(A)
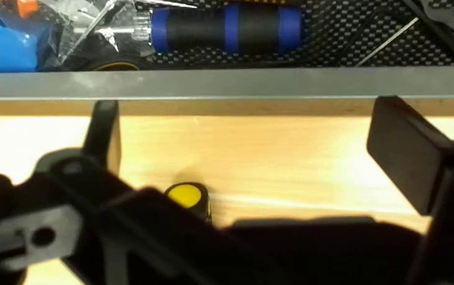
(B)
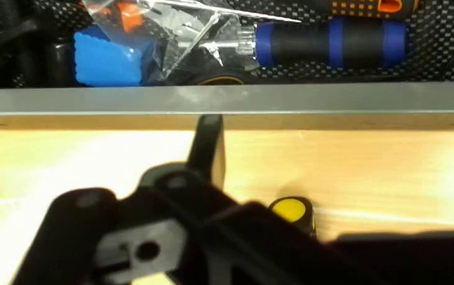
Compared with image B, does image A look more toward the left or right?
Right
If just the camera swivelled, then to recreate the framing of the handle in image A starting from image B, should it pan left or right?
Right
